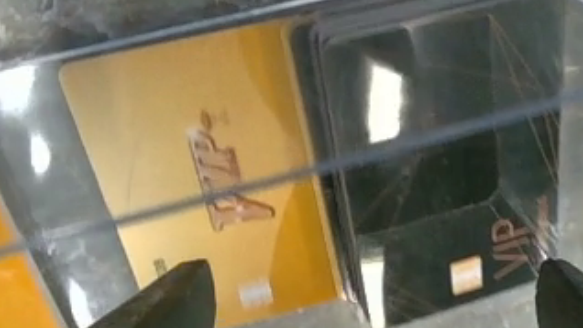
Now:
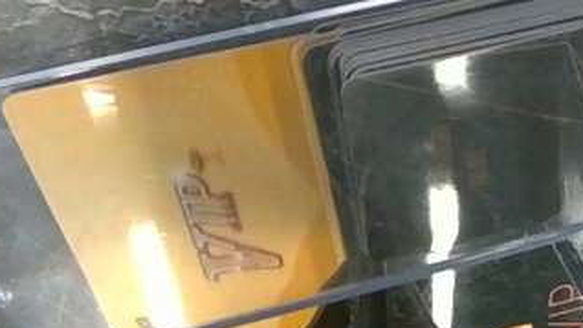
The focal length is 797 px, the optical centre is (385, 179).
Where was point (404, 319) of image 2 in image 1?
on the gripper
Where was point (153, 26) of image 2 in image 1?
out of view
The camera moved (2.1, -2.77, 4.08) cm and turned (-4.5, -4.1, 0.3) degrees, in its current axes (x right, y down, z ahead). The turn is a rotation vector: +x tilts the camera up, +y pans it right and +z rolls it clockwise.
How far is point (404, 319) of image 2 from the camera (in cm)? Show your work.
Match in image 1: it moves with the camera, so can't triangulate
Depth ≈ 11.0 cm
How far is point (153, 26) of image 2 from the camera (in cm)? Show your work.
Match in image 1: out of view, so can't triangulate
Depth ≈ 13.0 cm
